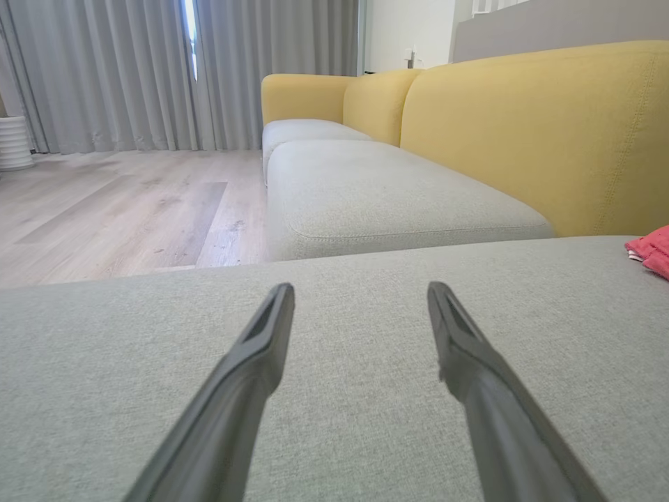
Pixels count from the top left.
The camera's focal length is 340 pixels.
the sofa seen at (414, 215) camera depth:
615 mm.
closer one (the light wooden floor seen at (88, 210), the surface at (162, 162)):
The light wooden floor seen at (88, 210).
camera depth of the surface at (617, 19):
830 mm.
